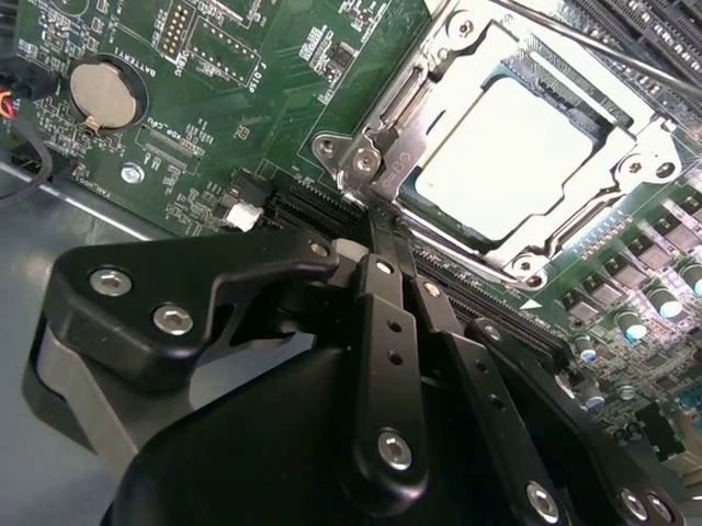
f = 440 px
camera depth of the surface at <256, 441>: 2.4 inches
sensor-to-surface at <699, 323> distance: 6.9 inches
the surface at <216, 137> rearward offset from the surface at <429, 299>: 1.0 inches
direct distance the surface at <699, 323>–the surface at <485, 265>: 3.7 inches
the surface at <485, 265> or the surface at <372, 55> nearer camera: the surface at <372, 55>
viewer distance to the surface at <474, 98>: 4.9 inches
